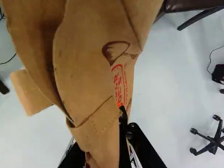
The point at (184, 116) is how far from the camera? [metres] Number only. 1.083
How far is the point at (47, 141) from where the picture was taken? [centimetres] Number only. 102.8
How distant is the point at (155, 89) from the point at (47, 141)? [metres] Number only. 1.437
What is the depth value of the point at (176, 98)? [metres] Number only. 1.029
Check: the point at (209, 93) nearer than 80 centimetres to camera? No
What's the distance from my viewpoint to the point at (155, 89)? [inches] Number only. 39.1
